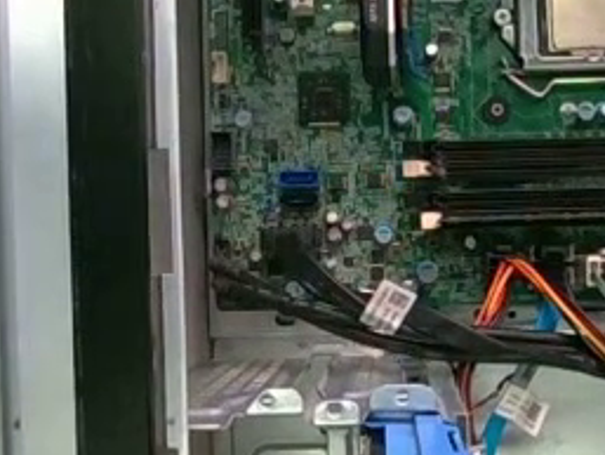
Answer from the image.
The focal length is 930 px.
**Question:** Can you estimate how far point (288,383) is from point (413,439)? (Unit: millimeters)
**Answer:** approximately 92 mm

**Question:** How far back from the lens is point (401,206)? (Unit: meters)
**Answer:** approximately 0.381 m

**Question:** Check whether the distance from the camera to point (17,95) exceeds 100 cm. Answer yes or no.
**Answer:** no

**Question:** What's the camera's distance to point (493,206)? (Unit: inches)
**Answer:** approximately 14.6 in

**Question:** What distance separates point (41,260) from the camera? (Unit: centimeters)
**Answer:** approximately 41.6 cm

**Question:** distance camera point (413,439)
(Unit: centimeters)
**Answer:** approximately 21.4 cm

